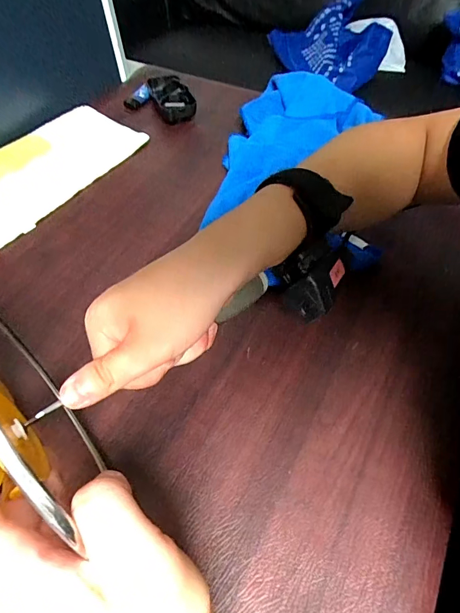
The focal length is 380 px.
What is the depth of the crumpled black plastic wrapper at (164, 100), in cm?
57.9
